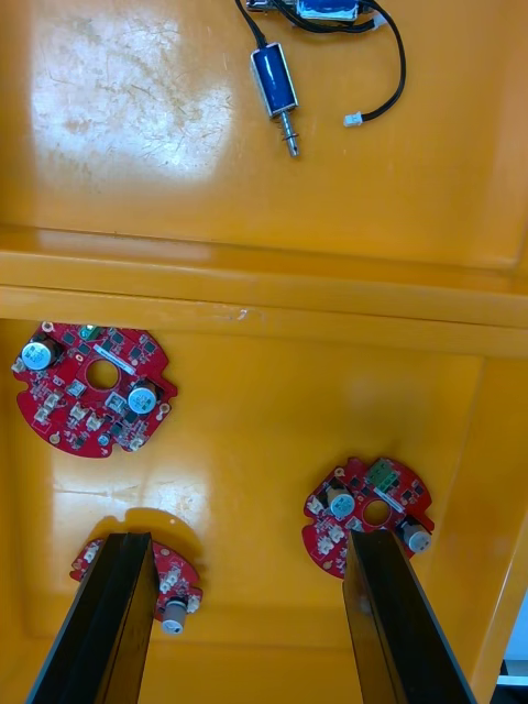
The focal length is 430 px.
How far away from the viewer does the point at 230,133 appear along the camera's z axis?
0.229m

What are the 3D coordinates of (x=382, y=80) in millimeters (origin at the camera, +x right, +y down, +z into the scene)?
(67, -136, 223)

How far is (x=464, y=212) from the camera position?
0.244m

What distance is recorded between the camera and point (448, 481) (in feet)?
0.967

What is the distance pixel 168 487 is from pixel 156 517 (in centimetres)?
2.6

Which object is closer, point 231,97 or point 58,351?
point 231,97

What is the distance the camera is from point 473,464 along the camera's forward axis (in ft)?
0.908

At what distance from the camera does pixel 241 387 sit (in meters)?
0.272

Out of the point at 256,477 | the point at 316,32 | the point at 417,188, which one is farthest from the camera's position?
the point at 256,477

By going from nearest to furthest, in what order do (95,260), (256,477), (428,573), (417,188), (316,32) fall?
(95,260)
(316,32)
(417,188)
(256,477)
(428,573)

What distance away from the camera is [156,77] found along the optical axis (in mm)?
221

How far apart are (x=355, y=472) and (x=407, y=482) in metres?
0.038

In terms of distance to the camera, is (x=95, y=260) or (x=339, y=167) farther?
(x=339, y=167)

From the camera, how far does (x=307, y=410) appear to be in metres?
0.277

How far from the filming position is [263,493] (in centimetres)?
29.4

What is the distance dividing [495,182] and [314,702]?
36.6cm

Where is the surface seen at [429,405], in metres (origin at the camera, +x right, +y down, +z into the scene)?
(0.113, 0.041, 0.278)

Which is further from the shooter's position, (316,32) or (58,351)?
(58,351)

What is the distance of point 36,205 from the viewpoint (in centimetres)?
23.9

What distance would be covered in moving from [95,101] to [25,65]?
3.8cm

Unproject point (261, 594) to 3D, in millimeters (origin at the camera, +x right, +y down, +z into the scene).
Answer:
(6, 189, 320)

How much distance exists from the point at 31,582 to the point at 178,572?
120 millimetres

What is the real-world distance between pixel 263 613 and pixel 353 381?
0.197 metres
